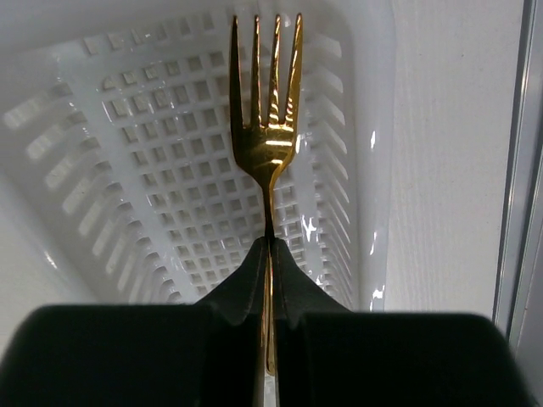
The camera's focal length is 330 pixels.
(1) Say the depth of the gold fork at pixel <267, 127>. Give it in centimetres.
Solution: about 11.7 cm
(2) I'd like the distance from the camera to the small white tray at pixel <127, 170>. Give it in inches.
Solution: about 5.2 in
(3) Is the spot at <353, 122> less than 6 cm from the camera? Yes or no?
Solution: no
